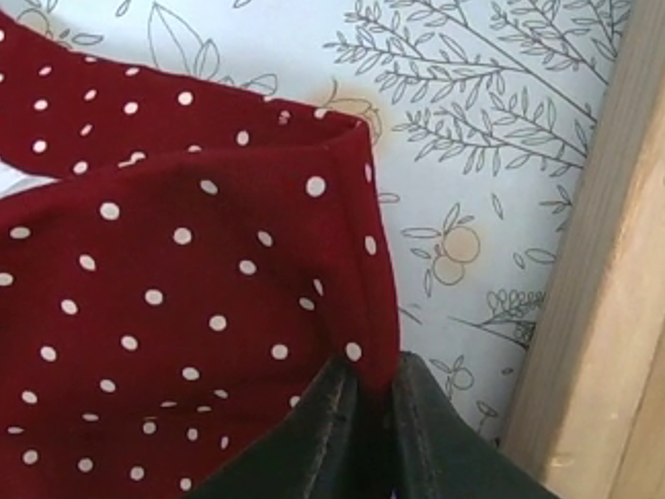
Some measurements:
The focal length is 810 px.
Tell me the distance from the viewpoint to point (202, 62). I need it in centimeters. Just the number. 22
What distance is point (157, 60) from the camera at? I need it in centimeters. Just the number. 22
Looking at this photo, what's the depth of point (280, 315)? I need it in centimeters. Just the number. 18
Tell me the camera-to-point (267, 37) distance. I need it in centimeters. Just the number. 22
